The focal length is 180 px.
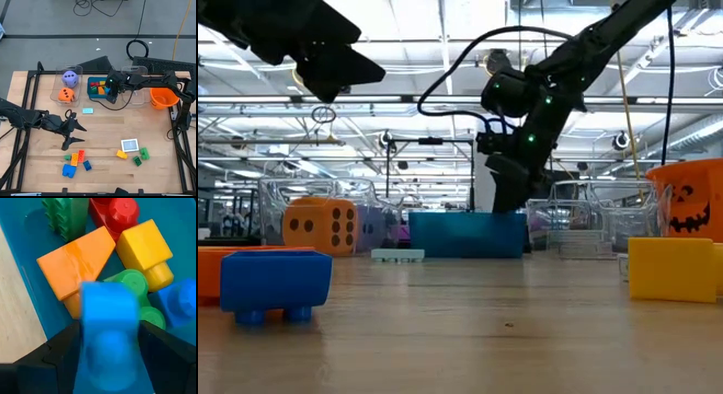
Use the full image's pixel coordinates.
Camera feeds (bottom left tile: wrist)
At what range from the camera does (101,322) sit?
3.61 inches

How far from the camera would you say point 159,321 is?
0.442 feet

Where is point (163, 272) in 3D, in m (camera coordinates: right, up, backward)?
(0.055, 0.019, -0.151)

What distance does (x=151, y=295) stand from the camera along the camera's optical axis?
149 millimetres

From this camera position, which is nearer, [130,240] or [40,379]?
[40,379]

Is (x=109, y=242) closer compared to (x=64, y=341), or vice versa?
(x=64, y=341)

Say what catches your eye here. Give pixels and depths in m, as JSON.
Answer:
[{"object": "light-blue plastic brick", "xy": [107, 326], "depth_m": 0.092}]

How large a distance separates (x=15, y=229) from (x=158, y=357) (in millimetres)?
167

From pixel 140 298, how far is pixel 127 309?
48 millimetres

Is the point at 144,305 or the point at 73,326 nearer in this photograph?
the point at 73,326

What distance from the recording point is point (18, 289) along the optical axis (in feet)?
0.530

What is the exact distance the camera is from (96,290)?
0.326ft

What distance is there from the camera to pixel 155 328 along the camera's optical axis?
9.2 centimetres

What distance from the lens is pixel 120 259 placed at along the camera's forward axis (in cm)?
17.8

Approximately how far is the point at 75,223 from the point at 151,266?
72mm

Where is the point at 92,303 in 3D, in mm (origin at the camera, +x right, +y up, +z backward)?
(-3, -4, -94)

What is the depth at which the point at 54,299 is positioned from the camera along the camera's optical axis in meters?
0.162

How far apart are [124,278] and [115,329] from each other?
56mm
